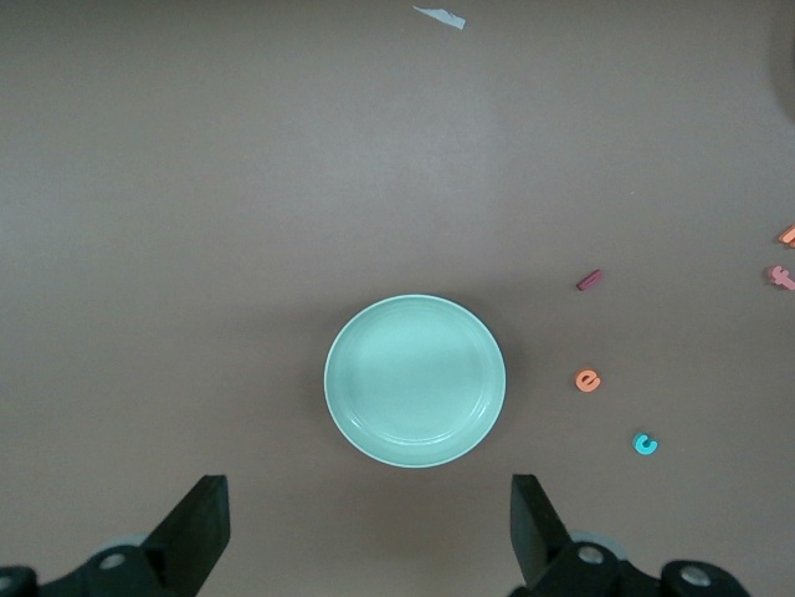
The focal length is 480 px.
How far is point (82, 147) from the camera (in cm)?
51.1
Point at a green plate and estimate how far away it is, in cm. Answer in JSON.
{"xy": [415, 367], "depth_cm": 54.3}
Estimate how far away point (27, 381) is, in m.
0.558
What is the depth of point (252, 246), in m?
0.527
